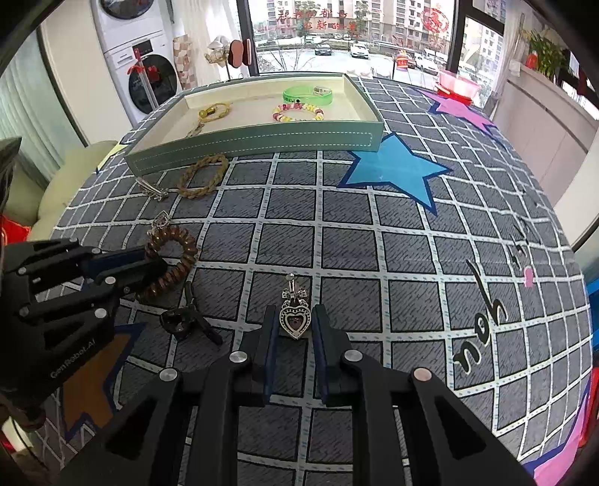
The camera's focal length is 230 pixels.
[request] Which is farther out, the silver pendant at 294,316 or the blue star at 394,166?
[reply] The blue star.
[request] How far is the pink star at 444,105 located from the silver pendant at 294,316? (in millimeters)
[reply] 473 mm.
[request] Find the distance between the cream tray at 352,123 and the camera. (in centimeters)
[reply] 18.3 cm.
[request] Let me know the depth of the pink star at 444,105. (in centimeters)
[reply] 30.4 cm.
